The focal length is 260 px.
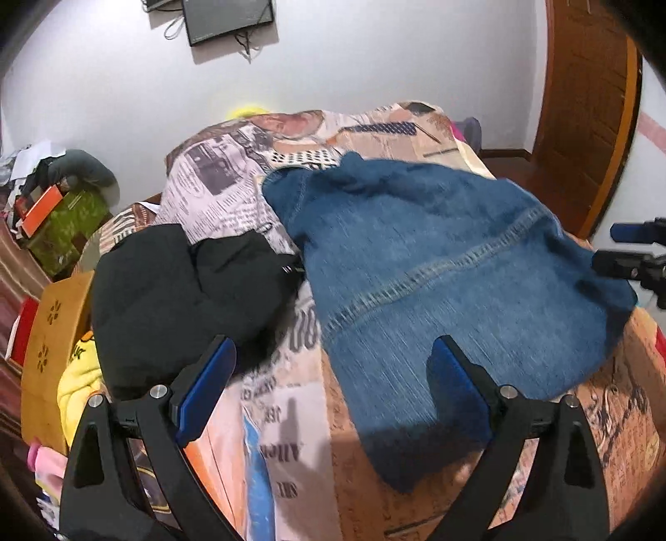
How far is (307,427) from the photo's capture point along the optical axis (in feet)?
0.560

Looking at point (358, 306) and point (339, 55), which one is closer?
point (358, 306)

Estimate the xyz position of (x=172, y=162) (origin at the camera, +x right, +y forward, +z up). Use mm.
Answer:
(-360, 450, 236)

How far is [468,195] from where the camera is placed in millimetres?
192

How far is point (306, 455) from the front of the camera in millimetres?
155

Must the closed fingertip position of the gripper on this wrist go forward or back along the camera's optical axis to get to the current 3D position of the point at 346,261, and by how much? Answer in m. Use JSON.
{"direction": "forward", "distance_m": 0.060}

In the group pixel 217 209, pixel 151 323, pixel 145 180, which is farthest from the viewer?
pixel 145 180

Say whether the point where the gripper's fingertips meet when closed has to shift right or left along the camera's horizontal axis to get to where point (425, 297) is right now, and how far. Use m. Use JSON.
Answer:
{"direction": "right", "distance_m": 0.057}

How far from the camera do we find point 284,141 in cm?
50.5

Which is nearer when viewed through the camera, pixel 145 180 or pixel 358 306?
pixel 358 306

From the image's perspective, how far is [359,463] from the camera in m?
0.142

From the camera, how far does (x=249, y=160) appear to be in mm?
440

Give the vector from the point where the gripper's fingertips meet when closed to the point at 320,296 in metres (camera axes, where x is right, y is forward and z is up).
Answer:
(-0.009, 0.056, 0.014)

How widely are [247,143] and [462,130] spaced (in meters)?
1.192

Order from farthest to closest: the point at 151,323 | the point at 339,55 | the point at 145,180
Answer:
the point at 145,180 → the point at 339,55 → the point at 151,323

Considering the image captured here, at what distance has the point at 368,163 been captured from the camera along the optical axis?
224 millimetres

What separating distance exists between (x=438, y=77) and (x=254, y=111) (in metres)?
1.055

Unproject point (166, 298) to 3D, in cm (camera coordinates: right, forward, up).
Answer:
(-19.0, 24.4, -3.4)

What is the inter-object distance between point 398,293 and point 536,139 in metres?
2.243

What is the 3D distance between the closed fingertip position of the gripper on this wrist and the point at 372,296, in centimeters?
4.4

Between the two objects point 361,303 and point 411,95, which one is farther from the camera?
point 411,95

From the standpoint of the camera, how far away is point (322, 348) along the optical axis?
216 millimetres

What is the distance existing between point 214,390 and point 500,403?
10.1 cm

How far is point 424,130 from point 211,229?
539 millimetres

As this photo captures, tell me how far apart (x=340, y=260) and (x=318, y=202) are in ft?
0.243

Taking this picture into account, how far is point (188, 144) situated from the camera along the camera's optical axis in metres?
0.453

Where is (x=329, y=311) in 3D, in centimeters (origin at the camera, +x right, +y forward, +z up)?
(-0.3, 17.4, -3.0)
